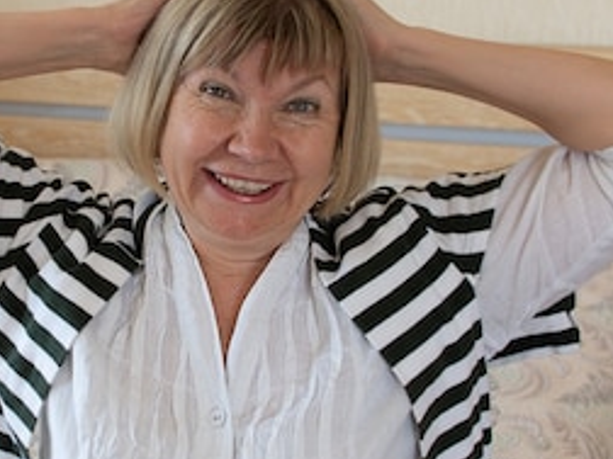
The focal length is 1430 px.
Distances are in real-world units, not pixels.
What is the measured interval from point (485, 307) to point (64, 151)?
6.25 ft

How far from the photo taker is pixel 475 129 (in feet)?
9.24

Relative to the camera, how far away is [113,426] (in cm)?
118

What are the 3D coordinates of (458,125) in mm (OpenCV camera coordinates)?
(291, -202, 2818)

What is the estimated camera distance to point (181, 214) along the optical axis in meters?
1.26

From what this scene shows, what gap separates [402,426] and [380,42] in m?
0.33

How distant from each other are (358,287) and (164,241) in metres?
0.18

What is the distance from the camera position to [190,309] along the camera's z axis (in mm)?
1219

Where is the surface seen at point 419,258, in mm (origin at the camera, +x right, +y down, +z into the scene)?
(96, 25, 1247)

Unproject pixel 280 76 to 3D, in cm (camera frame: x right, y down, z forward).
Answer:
(-2, -13, 118)

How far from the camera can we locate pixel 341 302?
1222mm

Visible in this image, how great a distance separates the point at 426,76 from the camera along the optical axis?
4.26ft

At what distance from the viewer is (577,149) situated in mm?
1293

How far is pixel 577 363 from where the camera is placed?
2.25 m

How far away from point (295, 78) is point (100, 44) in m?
0.19

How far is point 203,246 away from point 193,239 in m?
0.01

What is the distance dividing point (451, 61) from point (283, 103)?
0.57 ft

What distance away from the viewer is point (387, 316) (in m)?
1.21
